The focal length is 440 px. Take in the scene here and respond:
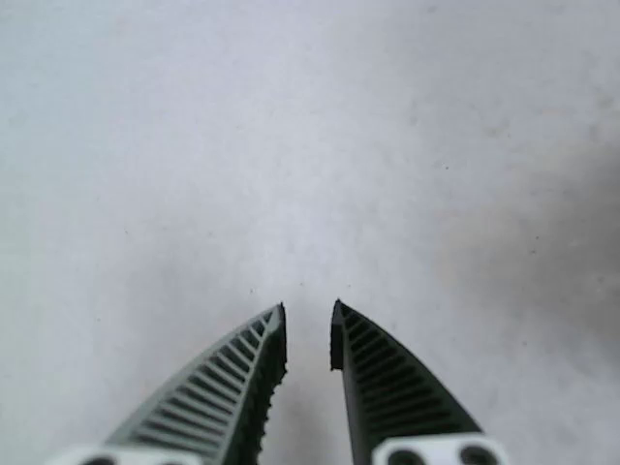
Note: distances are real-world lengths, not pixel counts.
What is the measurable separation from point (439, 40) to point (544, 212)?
0.099 meters

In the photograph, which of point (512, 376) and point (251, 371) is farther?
point (512, 376)

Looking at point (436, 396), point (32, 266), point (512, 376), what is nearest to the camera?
point (436, 396)

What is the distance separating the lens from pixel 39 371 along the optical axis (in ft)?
0.723

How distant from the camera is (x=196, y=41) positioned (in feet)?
0.841

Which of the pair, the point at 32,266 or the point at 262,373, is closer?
the point at 262,373

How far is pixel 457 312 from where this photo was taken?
18.1 centimetres

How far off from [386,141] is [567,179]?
3.07 inches

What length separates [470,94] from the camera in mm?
207

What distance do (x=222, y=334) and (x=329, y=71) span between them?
0.143 metres

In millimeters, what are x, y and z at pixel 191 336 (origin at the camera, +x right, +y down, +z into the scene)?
(-50, 51, 206)

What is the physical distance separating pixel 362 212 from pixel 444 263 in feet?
0.139

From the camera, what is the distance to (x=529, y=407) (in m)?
0.165

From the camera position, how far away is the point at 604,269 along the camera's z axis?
6.75 inches

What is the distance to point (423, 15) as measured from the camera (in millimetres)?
225

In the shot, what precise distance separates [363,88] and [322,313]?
113 mm

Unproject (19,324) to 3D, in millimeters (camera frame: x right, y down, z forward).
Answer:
(-146, 51, 231)

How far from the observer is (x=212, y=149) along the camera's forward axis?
233 millimetres

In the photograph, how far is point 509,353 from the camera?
6.80 inches

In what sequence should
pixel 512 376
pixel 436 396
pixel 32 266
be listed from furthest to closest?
pixel 32 266 > pixel 512 376 > pixel 436 396

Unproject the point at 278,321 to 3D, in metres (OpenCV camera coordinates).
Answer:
(-0.006, 0.026, 0.120)

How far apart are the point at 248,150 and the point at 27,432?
0.573 feet

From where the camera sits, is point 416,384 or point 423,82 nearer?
point 416,384
